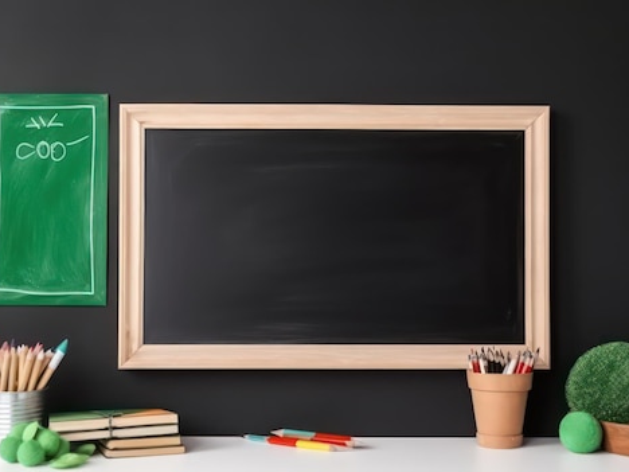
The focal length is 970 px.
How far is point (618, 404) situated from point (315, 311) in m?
0.72

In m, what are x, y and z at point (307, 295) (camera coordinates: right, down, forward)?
(-0.02, 0.14, 2.30)

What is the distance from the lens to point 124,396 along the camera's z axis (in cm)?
232

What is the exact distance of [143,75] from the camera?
92.5 inches

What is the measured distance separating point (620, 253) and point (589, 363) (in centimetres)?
32

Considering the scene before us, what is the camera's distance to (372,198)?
2.31 meters

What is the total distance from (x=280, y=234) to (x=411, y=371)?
17.9 inches

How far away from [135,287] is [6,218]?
348 millimetres

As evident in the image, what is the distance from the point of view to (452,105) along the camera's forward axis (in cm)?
232

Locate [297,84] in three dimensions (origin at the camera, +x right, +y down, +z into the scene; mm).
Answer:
(-40, -366, 2342)

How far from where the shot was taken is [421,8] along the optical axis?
2.35m

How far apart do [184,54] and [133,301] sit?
61 cm

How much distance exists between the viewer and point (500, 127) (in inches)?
90.7

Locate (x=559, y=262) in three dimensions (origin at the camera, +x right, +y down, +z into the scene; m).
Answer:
(0.59, 0.06, 2.32)

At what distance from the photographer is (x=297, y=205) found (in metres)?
2.31

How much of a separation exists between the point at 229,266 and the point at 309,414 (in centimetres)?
40

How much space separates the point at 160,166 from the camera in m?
2.32

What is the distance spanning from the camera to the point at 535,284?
7.50ft
